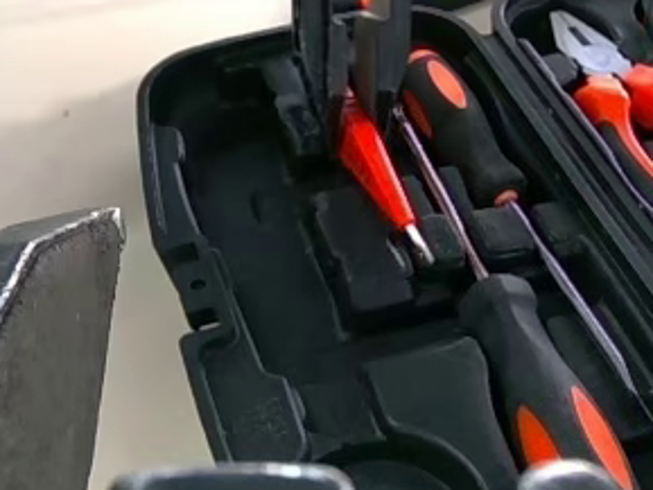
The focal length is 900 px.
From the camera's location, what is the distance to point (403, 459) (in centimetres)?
24.1

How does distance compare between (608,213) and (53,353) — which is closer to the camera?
(53,353)

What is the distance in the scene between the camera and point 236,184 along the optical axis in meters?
0.318

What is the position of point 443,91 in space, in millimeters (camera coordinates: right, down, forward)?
(43, -57, 326)

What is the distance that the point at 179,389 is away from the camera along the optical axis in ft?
0.869

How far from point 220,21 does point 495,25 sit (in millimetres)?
121

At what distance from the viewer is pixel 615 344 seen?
255mm

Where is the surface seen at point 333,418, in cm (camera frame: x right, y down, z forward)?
(0.2, 4.7, 24.5)

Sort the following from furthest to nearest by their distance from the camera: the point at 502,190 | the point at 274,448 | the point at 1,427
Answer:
the point at 502,190 > the point at 274,448 > the point at 1,427

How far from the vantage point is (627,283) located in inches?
10.40

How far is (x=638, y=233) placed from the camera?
0.274 meters

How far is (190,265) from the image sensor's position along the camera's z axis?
0.277 m

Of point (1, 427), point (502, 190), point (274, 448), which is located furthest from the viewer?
point (502, 190)

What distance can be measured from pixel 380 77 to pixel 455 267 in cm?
6.8

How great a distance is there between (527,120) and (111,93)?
0.536 ft

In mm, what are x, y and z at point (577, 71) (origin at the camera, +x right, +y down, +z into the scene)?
(95, -66, 335)

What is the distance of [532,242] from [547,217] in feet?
0.037

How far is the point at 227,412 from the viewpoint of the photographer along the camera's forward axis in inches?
9.60

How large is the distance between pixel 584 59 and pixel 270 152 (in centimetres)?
12.6

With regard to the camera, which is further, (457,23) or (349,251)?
(457,23)

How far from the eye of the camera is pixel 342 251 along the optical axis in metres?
0.280

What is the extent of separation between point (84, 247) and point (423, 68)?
0.261 meters

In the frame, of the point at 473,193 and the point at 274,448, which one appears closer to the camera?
the point at 274,448
